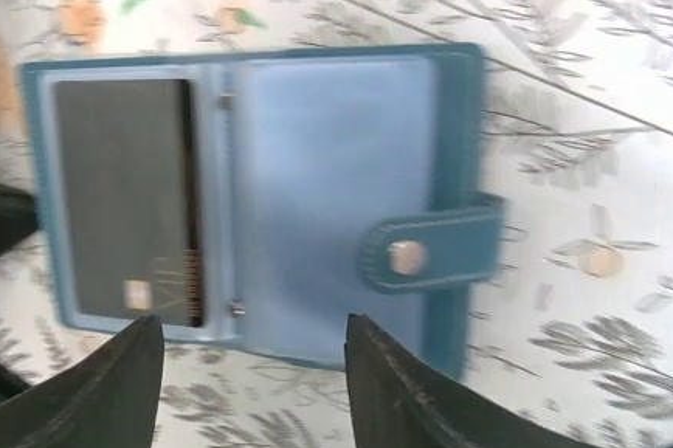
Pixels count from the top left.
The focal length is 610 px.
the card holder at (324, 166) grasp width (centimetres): 10.1
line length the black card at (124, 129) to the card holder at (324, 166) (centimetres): 6.9
